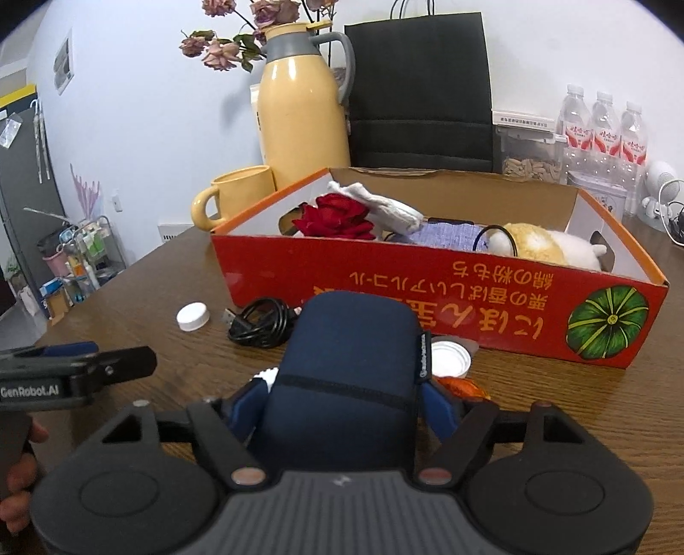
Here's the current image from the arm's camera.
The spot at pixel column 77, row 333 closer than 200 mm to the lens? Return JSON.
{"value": false}
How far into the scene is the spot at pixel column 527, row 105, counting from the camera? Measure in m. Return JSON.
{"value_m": 0.437}
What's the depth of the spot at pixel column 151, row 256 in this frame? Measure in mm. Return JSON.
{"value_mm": 422}
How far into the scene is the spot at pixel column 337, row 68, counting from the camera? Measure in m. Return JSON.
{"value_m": 0.472}
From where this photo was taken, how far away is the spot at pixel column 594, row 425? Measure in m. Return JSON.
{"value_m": 0.133}
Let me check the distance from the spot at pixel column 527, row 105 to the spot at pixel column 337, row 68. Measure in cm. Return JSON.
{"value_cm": 36.8}
